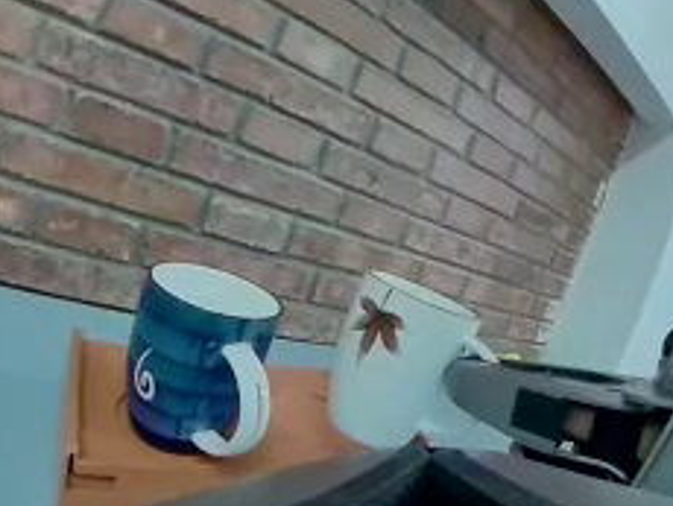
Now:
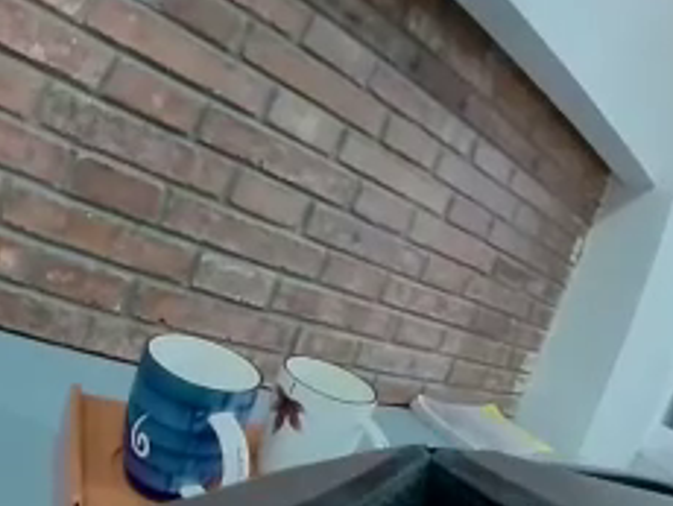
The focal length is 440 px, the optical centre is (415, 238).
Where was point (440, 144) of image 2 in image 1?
[459, 79]
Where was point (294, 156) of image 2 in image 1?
[306, 90]
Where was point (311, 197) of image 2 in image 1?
[326, 134]
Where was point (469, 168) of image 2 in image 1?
[490, 105]
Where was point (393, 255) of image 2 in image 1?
[413, 197]
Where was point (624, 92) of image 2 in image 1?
[649, 26]
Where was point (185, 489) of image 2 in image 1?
[197, 436]
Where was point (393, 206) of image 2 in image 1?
[412, 144]
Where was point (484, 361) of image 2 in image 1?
[507, 309]
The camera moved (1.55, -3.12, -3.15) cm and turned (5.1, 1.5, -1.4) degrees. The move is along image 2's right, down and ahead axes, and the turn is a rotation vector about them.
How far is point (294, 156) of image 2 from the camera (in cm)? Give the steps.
Same point in image 1: (306, 90)
Lens distortion: too large to triangulate
Estimated depth ~ 57.6 cm
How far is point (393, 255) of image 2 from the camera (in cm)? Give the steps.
Same point in image 1: (413, 197)
Lens distortion: small
Without the rotation = (413, 197) rotated by (-5.1, -1.5, 1.4) degrees = (402, 236)
Parallax in y = 236 - 255 = -19 px
Pixels from centre = 236 - 238 = -2 px
Depth = (focal length * move down - pixels from centre * move ahead) / parallax = (440 * (-3.12) - (-2) * (-3.15)) / (-19) = (-1372.8 - 6.3) / (-19) = -1379.1 / (-19) = 72.6 cm
